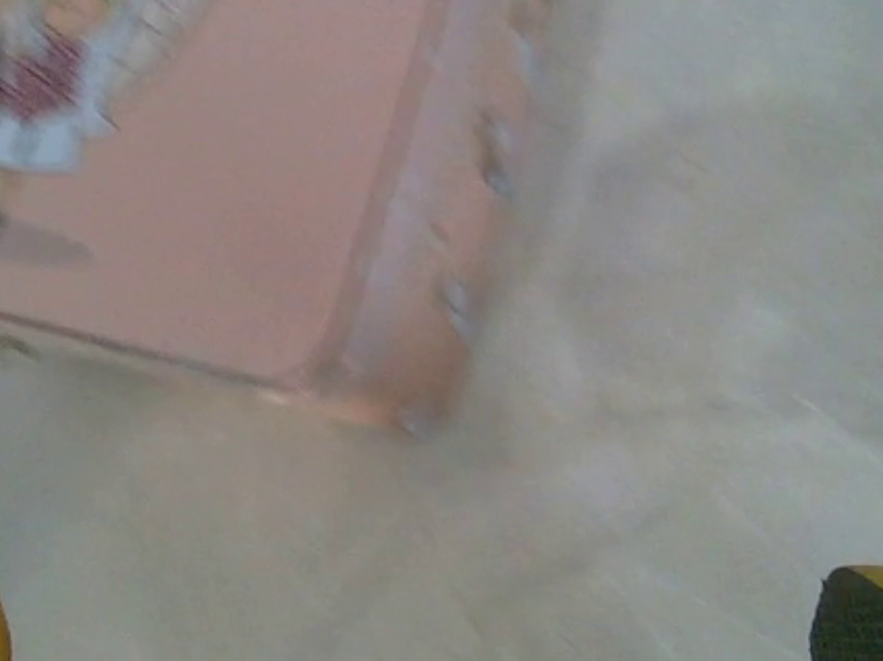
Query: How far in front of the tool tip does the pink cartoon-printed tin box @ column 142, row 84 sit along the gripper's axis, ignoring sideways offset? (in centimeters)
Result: 14.6 centimeters
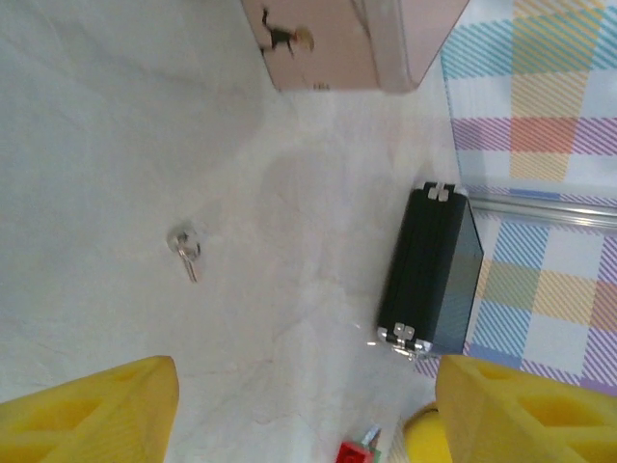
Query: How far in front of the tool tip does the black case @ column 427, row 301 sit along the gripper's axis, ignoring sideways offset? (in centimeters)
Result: 28.2 centimeters
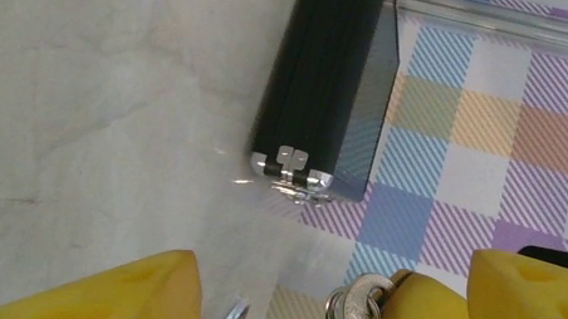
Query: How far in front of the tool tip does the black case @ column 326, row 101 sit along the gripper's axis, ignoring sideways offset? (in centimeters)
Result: 26.0 centimeters
